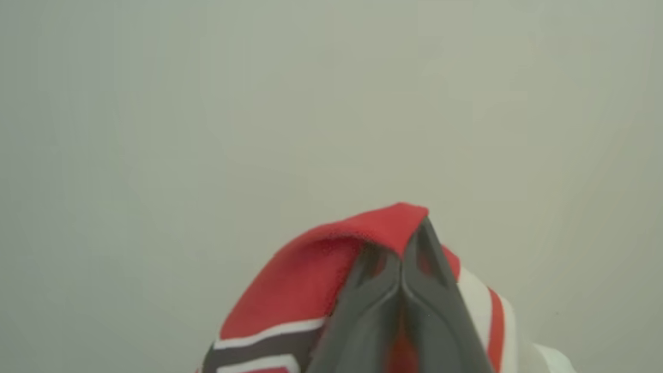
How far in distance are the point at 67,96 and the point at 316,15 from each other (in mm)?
376

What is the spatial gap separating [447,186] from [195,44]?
38.1 centimetres

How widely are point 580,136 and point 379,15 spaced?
26.5cm

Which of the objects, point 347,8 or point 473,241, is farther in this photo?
point 473,241

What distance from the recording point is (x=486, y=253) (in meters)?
0.525

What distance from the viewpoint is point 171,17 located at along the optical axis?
593mm

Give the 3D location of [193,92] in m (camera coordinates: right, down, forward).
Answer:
(-0.179, -0.125, 0.605)

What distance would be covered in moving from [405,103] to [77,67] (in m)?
0.449

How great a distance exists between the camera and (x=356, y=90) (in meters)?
0.481

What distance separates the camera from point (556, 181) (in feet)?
1.488

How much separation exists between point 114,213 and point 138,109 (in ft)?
0.488

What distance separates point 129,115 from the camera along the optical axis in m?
0.621

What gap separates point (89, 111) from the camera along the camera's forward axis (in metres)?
0.626

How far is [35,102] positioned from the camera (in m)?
0.633

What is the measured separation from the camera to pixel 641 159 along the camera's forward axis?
0.430 m

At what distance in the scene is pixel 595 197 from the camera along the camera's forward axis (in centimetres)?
45.7

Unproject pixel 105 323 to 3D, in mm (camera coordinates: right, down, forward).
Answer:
(-325, 202, 655)

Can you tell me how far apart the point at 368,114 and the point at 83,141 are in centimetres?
40.5

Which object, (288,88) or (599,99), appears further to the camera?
(288,88)

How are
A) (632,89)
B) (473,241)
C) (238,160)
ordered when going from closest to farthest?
(632,89) < (473,241) < (238,160)

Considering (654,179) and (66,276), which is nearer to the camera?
(654,179)

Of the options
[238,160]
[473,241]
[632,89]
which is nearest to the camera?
[632,89]

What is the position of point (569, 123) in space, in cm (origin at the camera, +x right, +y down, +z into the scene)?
(27.3, -7.4, 43.3)
